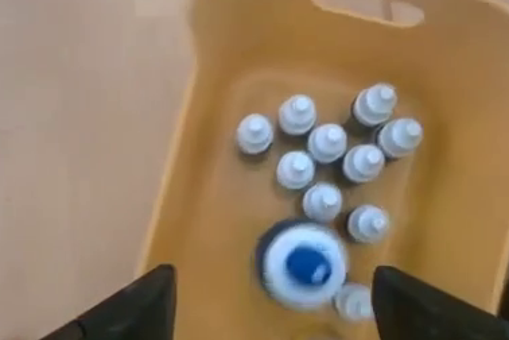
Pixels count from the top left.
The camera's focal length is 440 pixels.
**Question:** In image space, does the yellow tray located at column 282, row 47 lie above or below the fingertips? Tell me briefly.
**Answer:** The yellow tray located at column 282, row 47 appears above the fingertips in the frame.

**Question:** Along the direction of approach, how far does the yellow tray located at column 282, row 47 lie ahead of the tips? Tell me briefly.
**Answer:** Approx. 14 centimetres.

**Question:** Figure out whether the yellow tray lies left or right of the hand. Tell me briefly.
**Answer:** Hmm, right.

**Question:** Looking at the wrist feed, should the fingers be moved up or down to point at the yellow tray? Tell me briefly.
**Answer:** Move up in the image.

